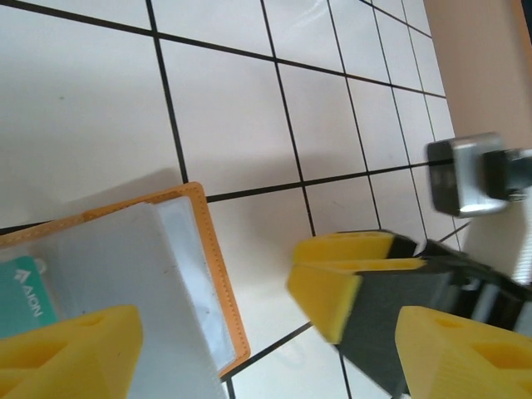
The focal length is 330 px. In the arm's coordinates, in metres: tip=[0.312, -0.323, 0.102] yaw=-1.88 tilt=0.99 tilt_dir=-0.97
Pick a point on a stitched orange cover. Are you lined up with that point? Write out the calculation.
Stitched orange cover: pixel (193, 190)
Going straight down, the gripper lands at: (139, 307)
Gap right in the image ≈ 0.017 m
Gap up in the image ≈ 0.059 m
Image right, in the arm's axes = (cos(yaw), sin(yaw)) = (cos(-1.88), sin(-1.88)) = (-0.304, -0.953)
Image up, in the arm's axes = (-sin(yaw), cos(yaw)) = (0.953, -0.304)
Move = gap right × image right + gap up × image up = 0.017 × (-0.304, -0.953) + 0.059 × (0.953, -0.304) = (0.051, -0.034) m
Goal = tip + move = (0.312, -0.323) + (0.051, -0.034) = (0.363, -0.357) m
Length of the move = √(0.051² + (-0.034)²) = 0.061 m
Lined up (within 0.02 m)? 0.061 ≥ 0.02, so no
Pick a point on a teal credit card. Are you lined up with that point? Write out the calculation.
Teal credit card: pixel (27, 309)
Going straight down, the gripper lands at: (139, 307)
Gap right in the image ≈ -0.046 m
Gap up in the image ≈ 0.001 m
Image right, in the arm's axes = (cos(yaw), sin(yaw)) = (cos(-1.88), sin(-1.88)) = (-0.304, -0.953)
Image up, in the arm's axes = (-sin(yaw), cos(yaw)) = (0.953, -0.304)
Move = gap right × image right + gap up × image up = -0.046 × (-0.304, -0.953) + 0.001 × (0.953, -0.304) = (0.015, 0.044) m
Goal = tip + move = (0.312, -0.323) + (0.015, 0.044) = (0.327, -0.279) m
Length of the move = √(0.015² + 0.044²) = 0.046 m
Lined up (within 0.02 m)? 0.046 ≥ 0.02, so no
